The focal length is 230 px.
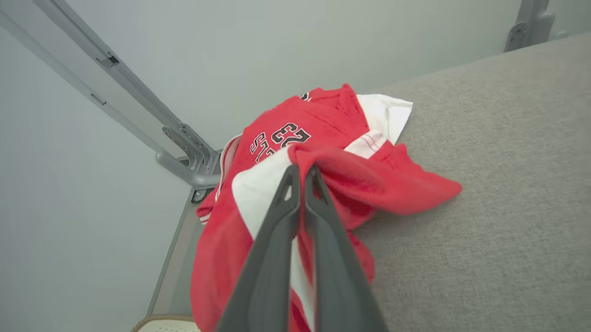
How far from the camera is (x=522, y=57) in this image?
0.804 feet

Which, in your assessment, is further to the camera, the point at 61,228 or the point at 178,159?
the point at 178,159

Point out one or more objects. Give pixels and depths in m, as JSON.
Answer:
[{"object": "red-and-white garment", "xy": [383, 184], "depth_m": 0.149}]

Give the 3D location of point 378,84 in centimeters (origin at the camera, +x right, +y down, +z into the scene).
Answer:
(20.1, -18.2, 54.4)

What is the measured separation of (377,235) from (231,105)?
51.3 centimetres

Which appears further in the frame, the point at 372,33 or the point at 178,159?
the point at 178,159

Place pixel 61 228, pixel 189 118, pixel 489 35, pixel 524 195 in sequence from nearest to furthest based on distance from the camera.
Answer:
pixel 524 195 → pixel 61 228 → pixel 489 35 → pixel 189 118

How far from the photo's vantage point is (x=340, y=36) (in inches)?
18.32

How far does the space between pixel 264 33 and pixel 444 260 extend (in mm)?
479

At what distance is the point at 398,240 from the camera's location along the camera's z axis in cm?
18.1

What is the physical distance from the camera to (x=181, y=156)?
0.682 m

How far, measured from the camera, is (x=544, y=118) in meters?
0.193

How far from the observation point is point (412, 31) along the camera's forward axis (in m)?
0.454

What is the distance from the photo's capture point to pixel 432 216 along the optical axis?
0.182m

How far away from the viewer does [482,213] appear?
0.558ft

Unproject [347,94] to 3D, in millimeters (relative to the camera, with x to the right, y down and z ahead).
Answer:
(52, -65, 227)

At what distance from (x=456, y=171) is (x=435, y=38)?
1.333 feet

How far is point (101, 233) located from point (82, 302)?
12.5 cm
